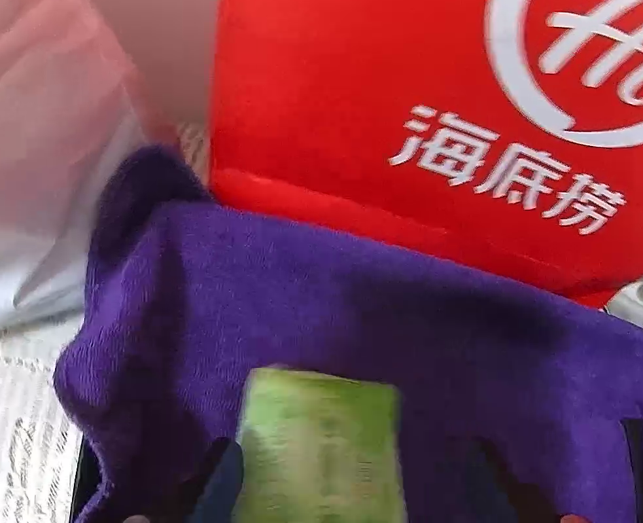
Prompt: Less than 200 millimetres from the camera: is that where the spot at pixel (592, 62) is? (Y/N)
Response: Y

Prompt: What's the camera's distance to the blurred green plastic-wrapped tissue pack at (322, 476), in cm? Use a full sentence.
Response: The blurred green plastic-wrapped tissue pack at (322, 476) sits 11.4 centimetres from the camera.

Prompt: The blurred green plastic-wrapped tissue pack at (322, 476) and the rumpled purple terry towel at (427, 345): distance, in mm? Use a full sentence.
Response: Measured point to point, the blurred green plastic-wrapped tissue pack at (322, 476) and the rumpled purple terry towel at (427, 345) are 84 millimetres apart.

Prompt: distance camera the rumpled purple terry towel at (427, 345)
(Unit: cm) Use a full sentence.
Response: The estimated depth of the rumpled purple terry towel at (427, 345) from the camera is 17.6 centimetres.

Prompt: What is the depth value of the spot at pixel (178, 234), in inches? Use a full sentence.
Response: The z-distance from the camera to the spot at pixel (178, 234) is 6.0 inches.

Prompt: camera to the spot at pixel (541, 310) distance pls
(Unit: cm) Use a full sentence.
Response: The camera is separated from the spot at pixel (541, 310) by 17.8 centimetres.

